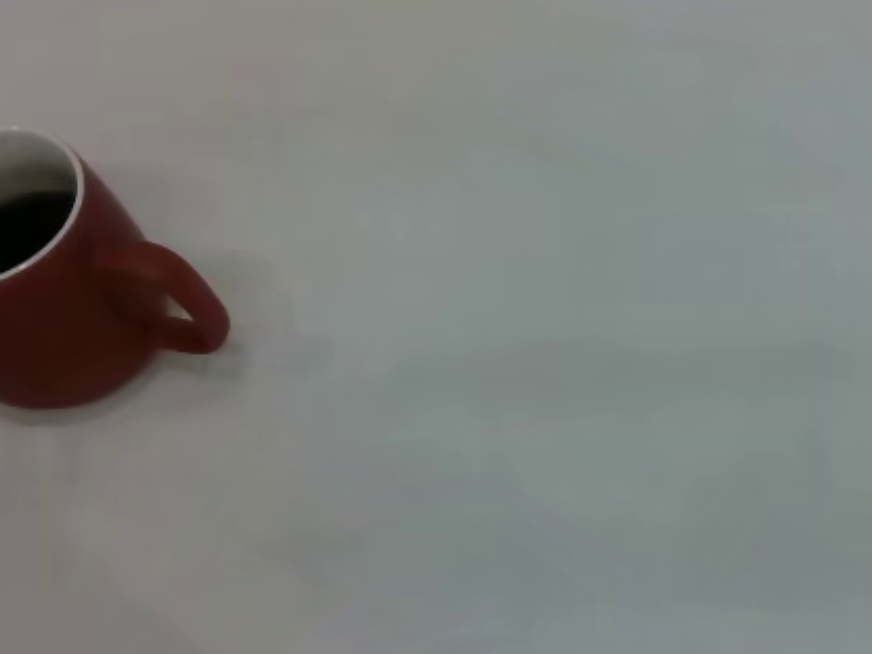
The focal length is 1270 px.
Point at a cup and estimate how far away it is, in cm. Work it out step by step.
Location: (61, 311)
Opposite edges: (97, 177), (97, 399)
Apparent span = 399 - 177 = 222 px
True span ~ 9.2 cm
Distance = focal length * true span / apparent span = 1270 * 9.2 / 222 = 52.6 cm
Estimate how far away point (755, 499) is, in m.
0.517
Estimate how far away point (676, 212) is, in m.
0.586
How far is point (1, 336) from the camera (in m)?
0.482
